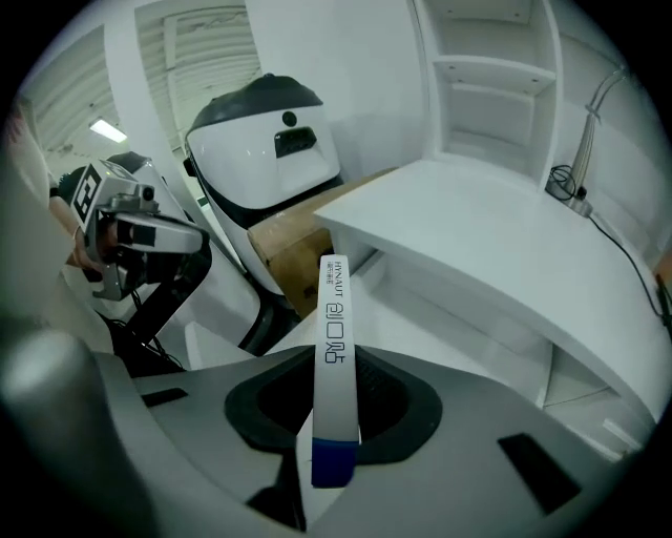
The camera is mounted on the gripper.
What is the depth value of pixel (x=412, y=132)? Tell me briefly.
Close to 460 millimeters.
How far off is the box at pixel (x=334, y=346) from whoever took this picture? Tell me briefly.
Close to 86 millimeters.
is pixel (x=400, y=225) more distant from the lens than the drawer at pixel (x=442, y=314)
no
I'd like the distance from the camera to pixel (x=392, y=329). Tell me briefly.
Close to 271 millimeters.
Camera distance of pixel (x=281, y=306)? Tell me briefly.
It's 830 millimeters away.
